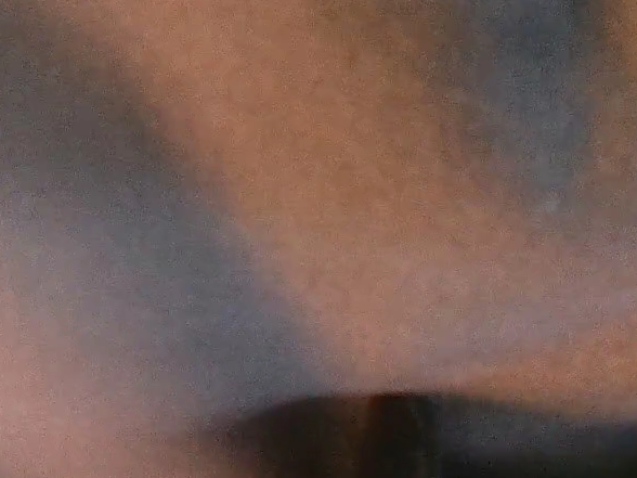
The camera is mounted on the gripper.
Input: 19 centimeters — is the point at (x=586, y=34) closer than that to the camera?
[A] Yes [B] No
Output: A
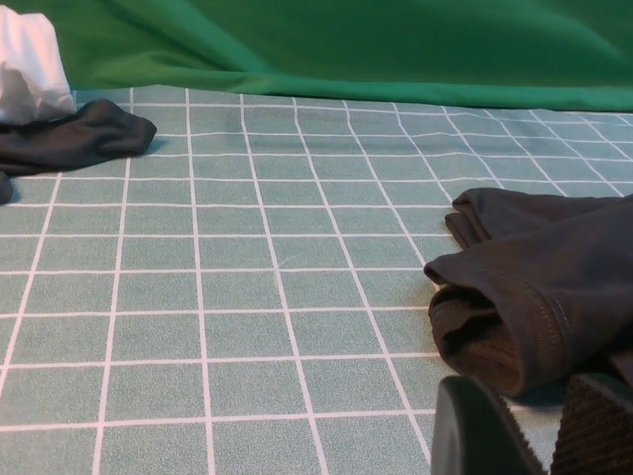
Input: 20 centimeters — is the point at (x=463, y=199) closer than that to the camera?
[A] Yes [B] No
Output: B
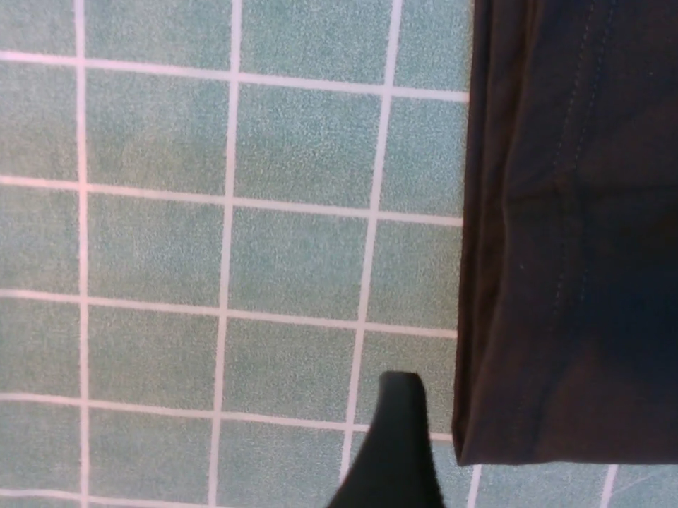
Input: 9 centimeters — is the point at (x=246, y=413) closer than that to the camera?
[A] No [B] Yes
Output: A
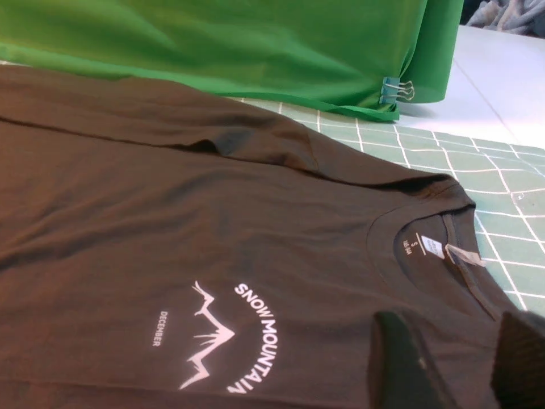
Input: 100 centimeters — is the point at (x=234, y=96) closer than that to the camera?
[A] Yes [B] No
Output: A
